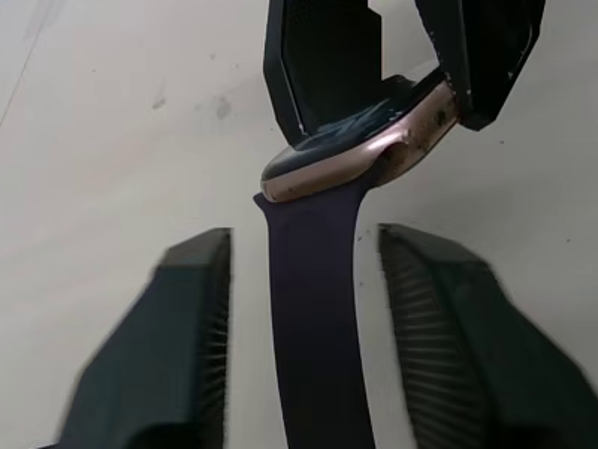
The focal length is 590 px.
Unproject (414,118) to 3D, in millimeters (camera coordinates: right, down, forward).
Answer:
(19, -18, 98)

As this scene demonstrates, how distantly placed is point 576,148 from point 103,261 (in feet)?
0.655

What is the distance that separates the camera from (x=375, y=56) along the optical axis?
5.98 inches

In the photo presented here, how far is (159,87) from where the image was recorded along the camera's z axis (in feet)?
1.124

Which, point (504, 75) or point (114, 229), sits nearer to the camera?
point (504, 75)

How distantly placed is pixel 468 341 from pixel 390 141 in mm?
40

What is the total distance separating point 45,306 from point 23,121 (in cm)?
18.9

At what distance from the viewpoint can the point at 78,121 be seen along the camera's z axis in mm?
363

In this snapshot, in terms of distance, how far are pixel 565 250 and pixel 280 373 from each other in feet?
0.364

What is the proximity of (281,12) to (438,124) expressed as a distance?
61 mm

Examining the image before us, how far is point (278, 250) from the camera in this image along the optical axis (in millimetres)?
106

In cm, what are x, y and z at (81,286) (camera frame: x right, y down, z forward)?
(-10.0, 2.8, 26.5)

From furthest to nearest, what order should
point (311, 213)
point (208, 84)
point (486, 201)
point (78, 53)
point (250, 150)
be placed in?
point (78, 53) → point (208, 84) → point (250, 150) → point (486, 201) → point (311, 213)

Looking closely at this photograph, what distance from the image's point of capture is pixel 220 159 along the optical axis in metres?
0.275

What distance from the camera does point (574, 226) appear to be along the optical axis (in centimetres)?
18.0

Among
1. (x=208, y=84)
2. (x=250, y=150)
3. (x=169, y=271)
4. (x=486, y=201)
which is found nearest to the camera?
(x=169, y=271)

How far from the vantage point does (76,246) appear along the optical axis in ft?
0.934

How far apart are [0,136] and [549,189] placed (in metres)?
0.365

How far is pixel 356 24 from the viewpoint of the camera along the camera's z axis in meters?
0.151

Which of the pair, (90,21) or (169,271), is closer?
(169,271)

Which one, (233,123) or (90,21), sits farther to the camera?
(90,21)

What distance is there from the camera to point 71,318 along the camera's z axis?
0.836ft

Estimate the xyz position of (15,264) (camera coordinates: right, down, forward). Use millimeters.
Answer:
(-149, 21, 300)
